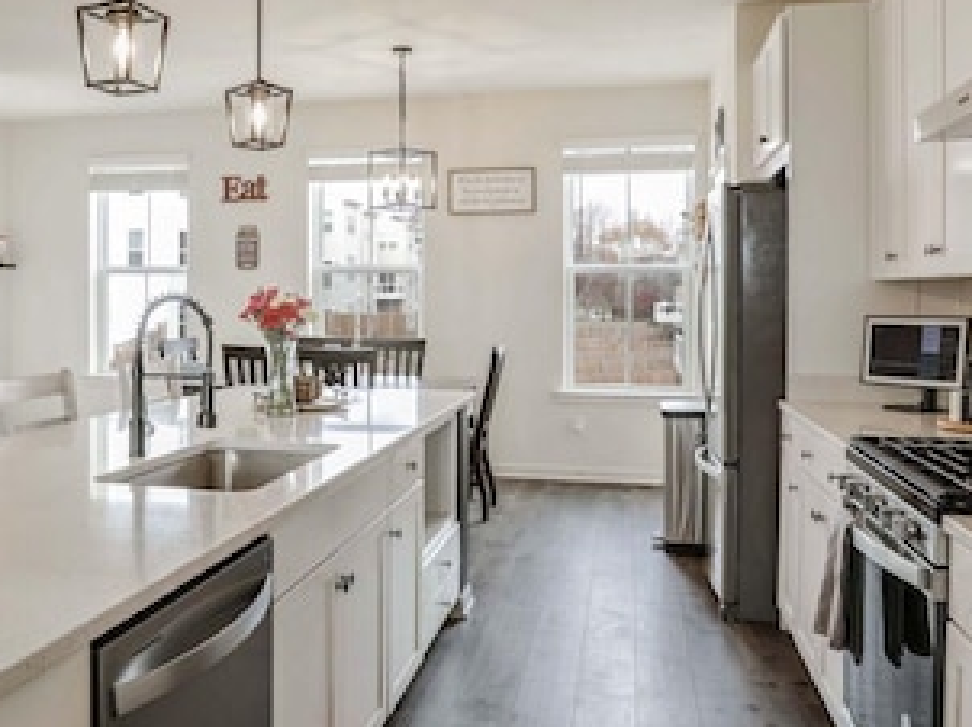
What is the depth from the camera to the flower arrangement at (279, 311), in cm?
316.2
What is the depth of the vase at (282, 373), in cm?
325.0
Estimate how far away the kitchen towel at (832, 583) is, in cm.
232.8
